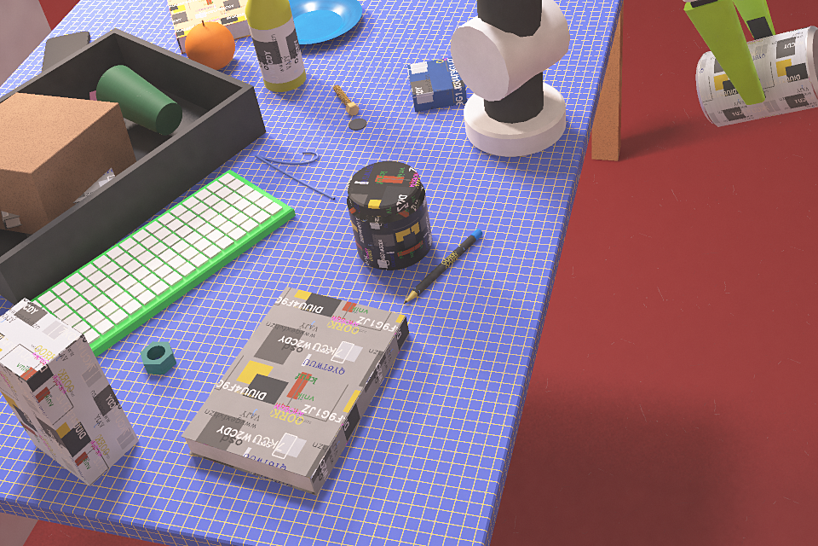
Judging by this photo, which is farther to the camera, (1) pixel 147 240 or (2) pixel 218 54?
(2) pixel 218 54

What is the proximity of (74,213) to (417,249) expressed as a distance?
406 mm

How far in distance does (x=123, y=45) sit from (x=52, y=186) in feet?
1.184

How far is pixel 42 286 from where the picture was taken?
119.6 centimetres

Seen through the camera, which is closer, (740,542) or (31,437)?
(31,437)

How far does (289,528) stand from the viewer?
93.3 centimetres

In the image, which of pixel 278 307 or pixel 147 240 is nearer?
pixel 278 307

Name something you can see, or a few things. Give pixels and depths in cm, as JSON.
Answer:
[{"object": "pen", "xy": [444, 264], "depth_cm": 114.2}, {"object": "nut", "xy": [156, 352], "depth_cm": 110.5}]

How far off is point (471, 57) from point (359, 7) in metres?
0.405

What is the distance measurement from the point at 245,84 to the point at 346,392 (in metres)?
0.518

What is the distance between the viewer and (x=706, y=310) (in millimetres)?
2281

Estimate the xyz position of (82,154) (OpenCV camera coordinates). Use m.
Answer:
(-0.401, -0.145, 1.250)

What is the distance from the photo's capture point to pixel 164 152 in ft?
4.137

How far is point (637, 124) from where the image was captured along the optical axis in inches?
109.86

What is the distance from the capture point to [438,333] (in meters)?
1.082

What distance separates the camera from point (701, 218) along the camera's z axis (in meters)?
2.494

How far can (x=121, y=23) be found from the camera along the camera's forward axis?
5.428ft

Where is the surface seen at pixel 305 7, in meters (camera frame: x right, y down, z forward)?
(-0.163, -0.417, 1.598)
